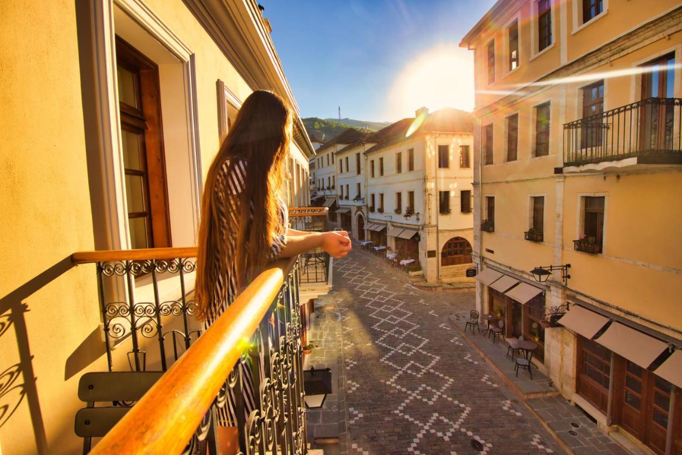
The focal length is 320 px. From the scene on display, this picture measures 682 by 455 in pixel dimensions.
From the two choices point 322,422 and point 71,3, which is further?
point 322,422

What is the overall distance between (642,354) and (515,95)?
961 cm

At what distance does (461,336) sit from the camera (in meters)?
14.6

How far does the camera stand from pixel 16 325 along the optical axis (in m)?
1.91

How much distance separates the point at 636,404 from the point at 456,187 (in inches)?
625

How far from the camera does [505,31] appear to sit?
13198 millimetres

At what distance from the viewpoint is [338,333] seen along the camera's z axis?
14962mm

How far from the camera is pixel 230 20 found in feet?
16.7

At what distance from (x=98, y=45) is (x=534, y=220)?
43.7ft

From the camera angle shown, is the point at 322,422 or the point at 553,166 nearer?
the point at 322,422

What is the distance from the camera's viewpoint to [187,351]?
879mm

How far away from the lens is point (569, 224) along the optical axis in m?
10.2

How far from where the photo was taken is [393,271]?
982 inches

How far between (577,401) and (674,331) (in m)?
4.19

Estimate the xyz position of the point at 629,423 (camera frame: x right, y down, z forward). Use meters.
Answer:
(7.73, 5.26, 8.64)

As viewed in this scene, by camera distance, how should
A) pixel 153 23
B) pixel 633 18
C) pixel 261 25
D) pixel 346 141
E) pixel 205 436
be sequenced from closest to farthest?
pixel 205 436 → pixel 153 23 → pixel 261 25 → pixel 633 18 → pixel 346 141

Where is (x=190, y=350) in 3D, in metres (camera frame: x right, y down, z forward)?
(-0.42, 0.34, 0.89)

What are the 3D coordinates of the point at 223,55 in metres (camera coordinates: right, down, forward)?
(-1.96, -2.86, 5.30)

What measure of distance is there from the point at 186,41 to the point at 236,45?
1.91m

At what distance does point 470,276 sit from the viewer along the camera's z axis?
1581 centimetres

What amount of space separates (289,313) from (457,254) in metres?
22.6

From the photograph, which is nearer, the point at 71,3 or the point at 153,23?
the point at 71,3

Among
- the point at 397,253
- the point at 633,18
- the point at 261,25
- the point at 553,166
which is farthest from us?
the point at 397,253
